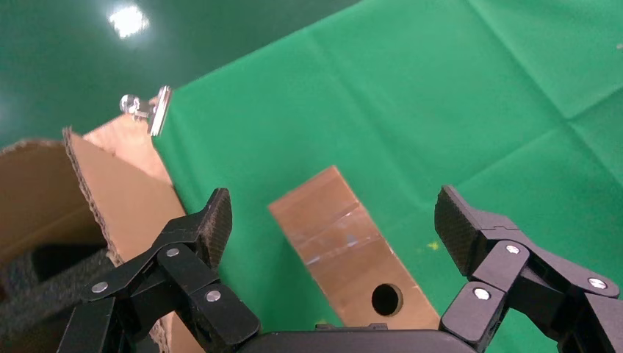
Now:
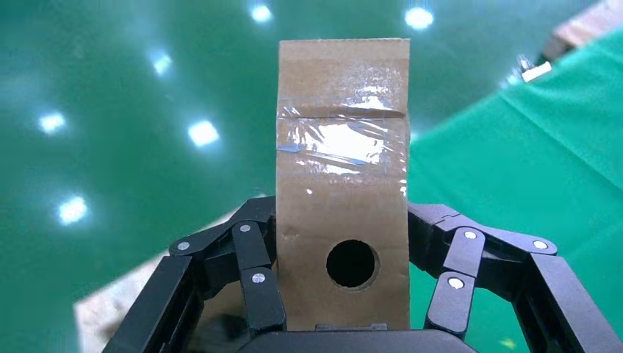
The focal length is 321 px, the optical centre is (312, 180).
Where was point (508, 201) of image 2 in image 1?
[427, 110]
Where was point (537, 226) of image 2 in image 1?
[455, 141]
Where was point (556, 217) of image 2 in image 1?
[478, 131]
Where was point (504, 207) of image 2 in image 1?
[422, 117]
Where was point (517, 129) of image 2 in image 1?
[456, 17]
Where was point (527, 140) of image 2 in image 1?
[465, 33]
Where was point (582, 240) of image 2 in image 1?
[499, 159]
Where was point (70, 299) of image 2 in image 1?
out of view
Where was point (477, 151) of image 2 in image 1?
[403, 41]
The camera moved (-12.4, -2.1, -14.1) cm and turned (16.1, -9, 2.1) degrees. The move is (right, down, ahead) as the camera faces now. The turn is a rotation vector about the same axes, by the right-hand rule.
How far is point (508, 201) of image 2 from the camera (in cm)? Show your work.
Same point in image 1: (427, 110)
Lens distortion: small
Without the rotation = (427, 110) rotated by (-16.1, 9, -2.1) degrees = (483, 194)
Parallax in x = 483 - 508 = -25 px
Pixels from centre = 483 - 312 = 171 px
Depth = (focal length × move right - pixels from centre × move ahead) / parallax = (321 × (-12.4) - 171 × (-14.1)) / (-25) = (-3980.4 - (-2411.1)) / (-25) = -1569.3 / (-25) = 62.8 cm
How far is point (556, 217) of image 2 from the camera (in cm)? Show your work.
Same point in image 1: (478, 131)
Lens distortion: small
Without the rotation = (478, 131) rotated by (-16.1, 9, -2.1) degrees = (547, 214)
Parallax in x = 547 - 556 = -9 px, too small to triangulate
Depth ≈ 59.3 cm
